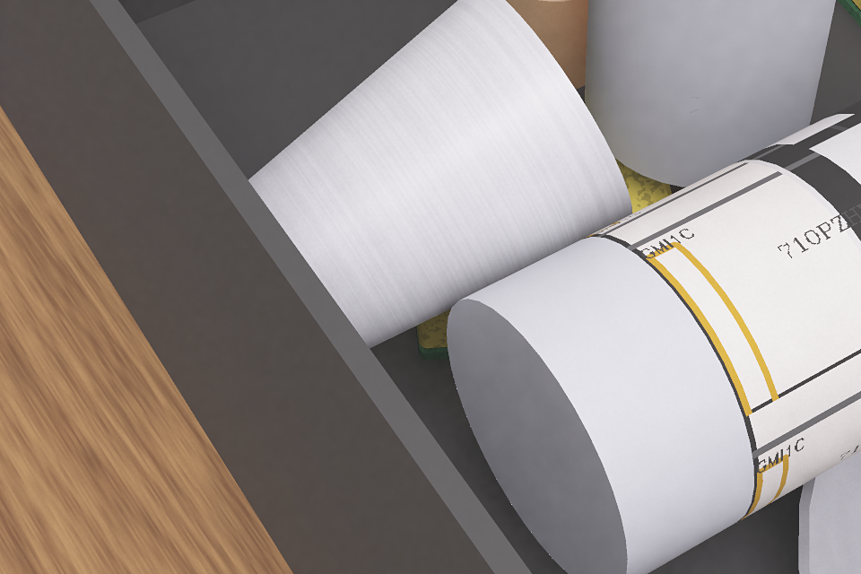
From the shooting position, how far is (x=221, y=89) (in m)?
0.656

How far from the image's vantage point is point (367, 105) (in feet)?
1.521

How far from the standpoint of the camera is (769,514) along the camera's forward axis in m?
0.542

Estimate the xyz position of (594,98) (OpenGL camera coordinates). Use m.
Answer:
(0.053, 0.062, -0.553)

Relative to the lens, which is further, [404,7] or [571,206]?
[404,7]

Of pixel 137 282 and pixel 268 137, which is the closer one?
pixel 137 282

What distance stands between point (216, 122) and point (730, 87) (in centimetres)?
21.9

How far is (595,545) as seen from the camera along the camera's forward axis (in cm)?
44.5

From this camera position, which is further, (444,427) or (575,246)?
(444,427)

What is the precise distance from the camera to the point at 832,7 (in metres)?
0.513

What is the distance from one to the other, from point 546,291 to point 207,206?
8.9 cm

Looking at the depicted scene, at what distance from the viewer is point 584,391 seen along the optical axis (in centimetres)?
41.6

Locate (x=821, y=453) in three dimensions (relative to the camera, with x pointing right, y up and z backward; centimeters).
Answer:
(10.3, -4.4, -44.8)

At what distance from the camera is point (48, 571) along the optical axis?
1.744 feet

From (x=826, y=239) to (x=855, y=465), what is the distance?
0.352ft

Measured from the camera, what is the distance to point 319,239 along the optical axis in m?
0.453

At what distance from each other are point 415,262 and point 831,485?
0.491ft
